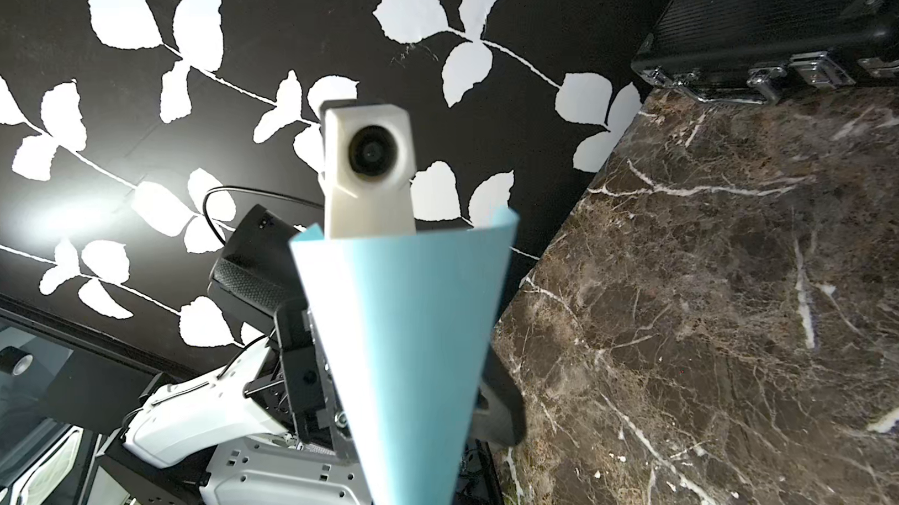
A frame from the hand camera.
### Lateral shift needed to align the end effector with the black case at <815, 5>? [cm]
30.6 centimetres to the right

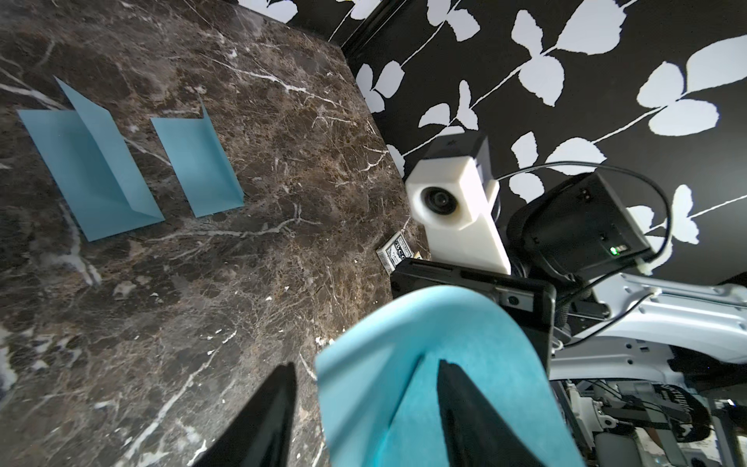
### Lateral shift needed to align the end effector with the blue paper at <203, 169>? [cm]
20.0 centimetres to the left

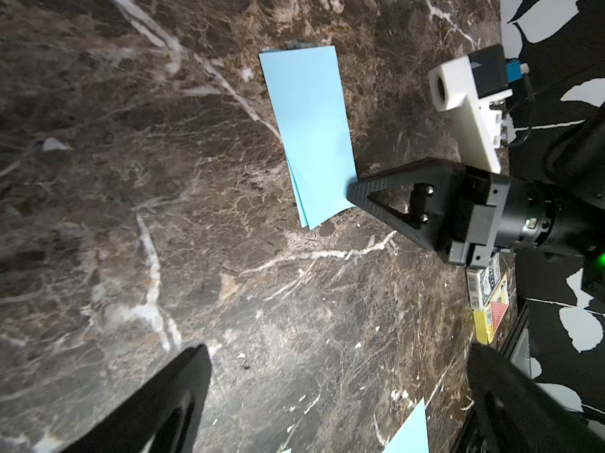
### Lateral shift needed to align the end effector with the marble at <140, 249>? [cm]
10.0 centimetres to the left

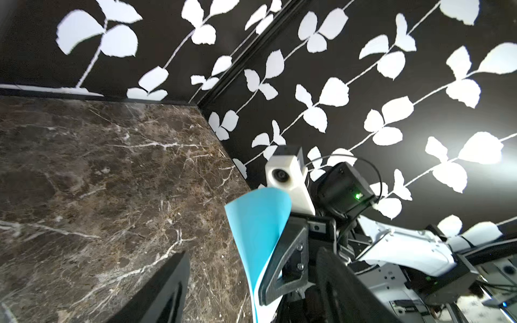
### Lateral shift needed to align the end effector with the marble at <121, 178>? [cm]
28.1 centimetres to the left

